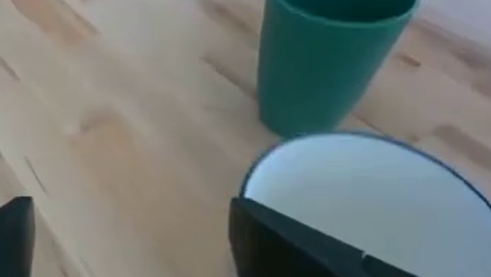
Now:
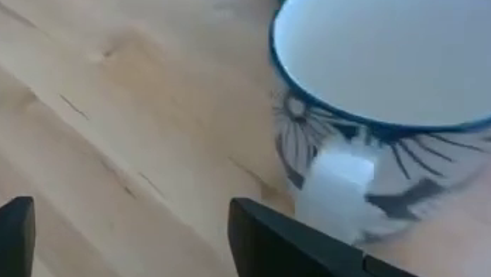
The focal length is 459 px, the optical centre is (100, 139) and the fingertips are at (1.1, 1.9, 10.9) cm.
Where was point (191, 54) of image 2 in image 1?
[167, 150]
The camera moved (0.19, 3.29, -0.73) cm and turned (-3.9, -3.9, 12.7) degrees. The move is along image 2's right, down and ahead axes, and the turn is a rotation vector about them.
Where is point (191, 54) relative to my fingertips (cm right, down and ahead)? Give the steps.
Match in image 1: (167, 150)
Lens distortion: small
Without the rotation = (167, 150) rotated by (3.9, 3.9, -12.7) degrees = (197, 100)
Shift in y = 100 - 54 = 46 px
Pixels from centre = 100 - 139 = -39 px
Depth = (focal length * move down - pixels from centre * move ahead) / shift = (459 * 3.29 - (-39) * (-0.73)) / 46 = (1510.11 - 28.47) / 46 = 1481.64 / 46 = 32.2 cm
Right of the camera = (x - centre x) * depth / focal length = (191 - 100) * 32.2 / 459 = 6.4 cm
Down from the camera = (y - centre y) * depth / focal length = (54 - 139) * 32.2 / 459 = -6.0 cm
From the fingertips = (right, down, depth) - fingertips = (6.4, -6.0, 32.2) - (1.1, 1.9, 10.9) = (5.3, -7.9, 21.3) cm
If I closed now, would that point be between the fingertips? no
